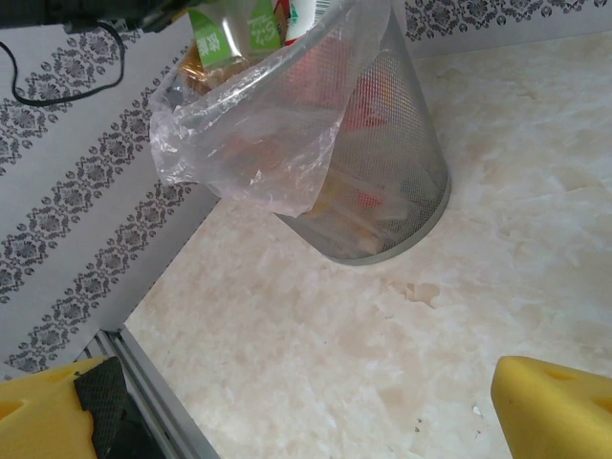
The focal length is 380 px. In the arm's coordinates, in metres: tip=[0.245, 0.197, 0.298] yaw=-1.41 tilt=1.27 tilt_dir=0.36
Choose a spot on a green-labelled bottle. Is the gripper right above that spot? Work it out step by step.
Green-labelled bottle: pixel (230, 29)
Spot straight below the gripper: below the picture
Gap right in the picture ≈ -0.058 m
Gap up in the picture ≈ 0.292 m
Picture right, in the arm's axes = (cos(yaw), sin(yaw)) = (cos(-1.41), sin(-1.41)) = (0.160, -0.987)
Picture up, in the arm's axes = (-sin(yaw), cos(yaw)) = (0.987, 0.160)
Move = gap right × picture right + gap up × picture up = -0.058 × (0.160, -0.987) + 0.292 × (0.987, 0.160) = (0.279, 0.104) m
Target = tip + move = (0.245, 0.197) + (0.279, 0.104) = (0.524, 0.301) m
Length of the move = √(0.279² + 0.104²) = 0.298 m
Lined up (within 0.02 m)? 0.298 ≥ 0.02, so no
